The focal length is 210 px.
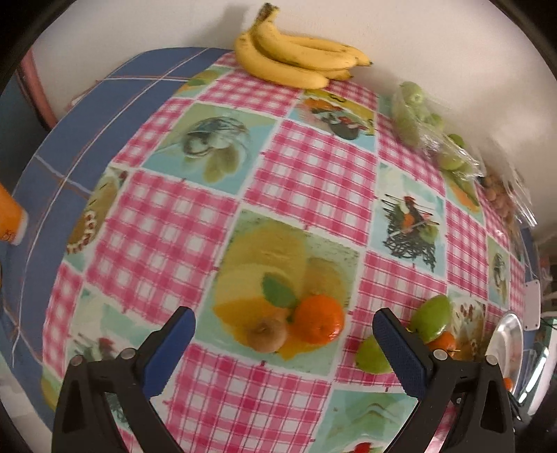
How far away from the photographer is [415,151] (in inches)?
10.01

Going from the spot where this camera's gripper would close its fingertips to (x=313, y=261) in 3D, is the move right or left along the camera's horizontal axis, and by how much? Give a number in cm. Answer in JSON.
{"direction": "right", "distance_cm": 2.6}

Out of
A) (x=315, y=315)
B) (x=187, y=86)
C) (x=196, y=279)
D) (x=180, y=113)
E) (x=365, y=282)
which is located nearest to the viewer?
(x=315, y=315)

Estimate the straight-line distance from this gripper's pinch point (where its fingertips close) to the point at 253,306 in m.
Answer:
0.038

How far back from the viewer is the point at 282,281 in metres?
0.169

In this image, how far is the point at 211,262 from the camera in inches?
6.46

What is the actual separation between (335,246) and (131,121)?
0.300 metres

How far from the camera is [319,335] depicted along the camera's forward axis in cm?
13.4

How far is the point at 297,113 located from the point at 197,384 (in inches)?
11.88

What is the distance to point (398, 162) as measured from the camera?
0.235 meters

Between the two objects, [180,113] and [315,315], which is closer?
[315,315]

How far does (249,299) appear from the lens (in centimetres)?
16.1

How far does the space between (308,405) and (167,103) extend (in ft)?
1.235

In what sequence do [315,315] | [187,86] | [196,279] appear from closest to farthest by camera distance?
1. [315,315]
2. [196,279]
3. [187,86]

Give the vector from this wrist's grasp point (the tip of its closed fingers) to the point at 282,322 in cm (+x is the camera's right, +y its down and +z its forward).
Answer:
(0.0, 2.5, 2.9)

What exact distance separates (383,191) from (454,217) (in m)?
0.134

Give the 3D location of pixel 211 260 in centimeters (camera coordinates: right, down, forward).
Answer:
(-5.7, 1.2, 16.5)

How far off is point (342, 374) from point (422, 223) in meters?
0.188

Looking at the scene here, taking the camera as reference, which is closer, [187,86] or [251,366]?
[251,366]

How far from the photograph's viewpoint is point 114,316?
0.134 m

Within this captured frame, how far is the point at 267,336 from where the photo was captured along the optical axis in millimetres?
134

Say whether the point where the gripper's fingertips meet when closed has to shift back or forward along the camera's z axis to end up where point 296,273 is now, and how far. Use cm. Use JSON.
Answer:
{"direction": "forward", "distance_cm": 4.2}

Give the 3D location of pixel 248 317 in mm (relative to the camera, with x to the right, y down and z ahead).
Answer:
(-26, 55, 156)

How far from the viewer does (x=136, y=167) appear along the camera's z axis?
0.177 metres

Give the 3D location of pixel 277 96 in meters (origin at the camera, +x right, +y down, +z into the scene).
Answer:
(-0.006, -0.202, 0.241)

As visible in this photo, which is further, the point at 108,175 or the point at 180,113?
the point at 180,113

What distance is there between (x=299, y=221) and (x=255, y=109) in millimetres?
158
